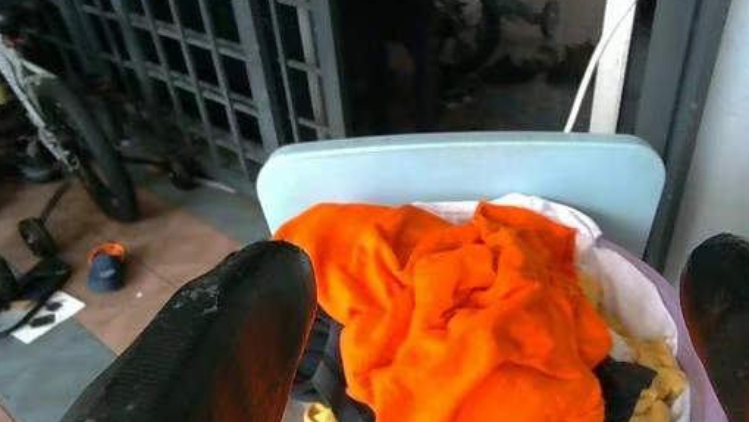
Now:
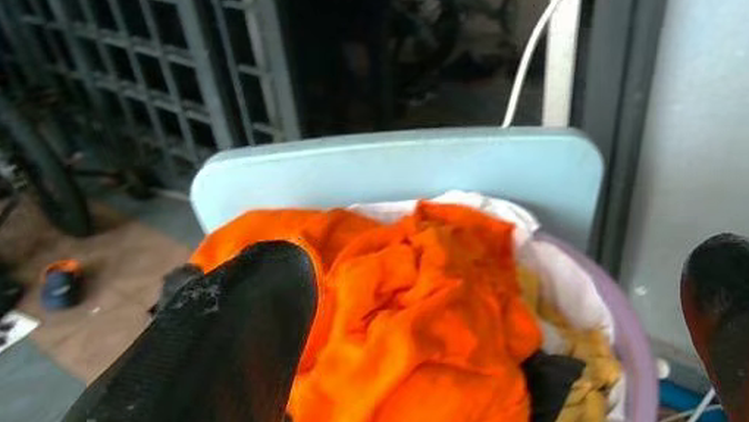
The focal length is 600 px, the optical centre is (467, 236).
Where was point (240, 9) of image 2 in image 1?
[292, 5]
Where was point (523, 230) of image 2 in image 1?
[585, 235]
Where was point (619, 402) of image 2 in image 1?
[683, 413]
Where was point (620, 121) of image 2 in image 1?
[673, 130]
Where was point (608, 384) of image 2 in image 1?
[672, 394]
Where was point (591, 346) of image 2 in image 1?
[655, 355]
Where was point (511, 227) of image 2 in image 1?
[574, 232]
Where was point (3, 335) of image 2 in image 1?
[51, 314]
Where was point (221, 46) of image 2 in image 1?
[272, 41]
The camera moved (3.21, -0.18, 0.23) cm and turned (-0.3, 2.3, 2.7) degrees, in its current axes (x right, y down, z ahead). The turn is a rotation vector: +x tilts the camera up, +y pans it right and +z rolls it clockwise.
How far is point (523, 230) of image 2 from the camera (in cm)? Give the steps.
In image 1: (585, 235)
Lens distortion: small
Corrected for the turn = (585, 235) rotated by (0.3, -2.3, -2.7) degrees = (560, 227)
Disparity in x = 560 - 523 = 37 px
Pixels from centre = 560 - 467 = 93 px
Depth = (focal length · move right - pixels from centre · move ahead) / disparity = (600 · 3.21 - 93 · 0.23) / 37 = (1926 - 21.39) / 37 = 1904.61 / 37 = 51.5 cm
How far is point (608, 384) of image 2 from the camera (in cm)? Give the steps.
In image 1: (672, 394)
Lens distortion: small
Corrected for the turn = (672, 394) rotated by (0.3, -2.3, -2.7) degrees = (652, 379)
Disparity in x = 652 - 608 = 44 px
Pixels from centre = 652 - 467 = 185 px
Depth = (focal length · move right - pixels from centre · move ahead) / disparity = (600 · 3.21 - 185 · 0.23) / 44 = (1926 - 42.55) / 44 = 1883.45 / 44 = 42.8 cm
